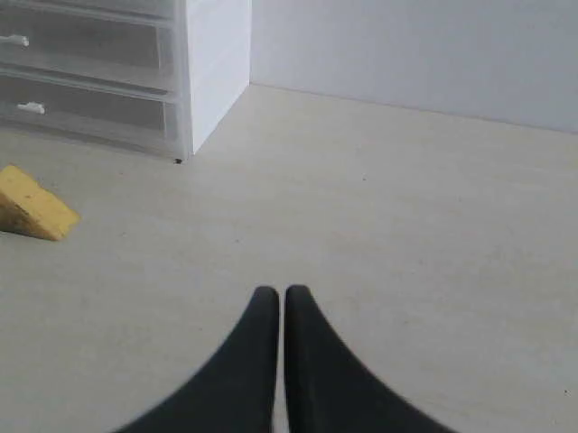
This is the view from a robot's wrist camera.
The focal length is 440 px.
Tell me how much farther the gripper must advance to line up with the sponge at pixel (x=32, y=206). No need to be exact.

246 mm from the fingertips.

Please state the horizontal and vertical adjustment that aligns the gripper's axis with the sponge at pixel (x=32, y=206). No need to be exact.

To center the sponge at pixel (x=32, y=206) on the tool axis, the gripper moves 207 mm to the left and 63 mm down.

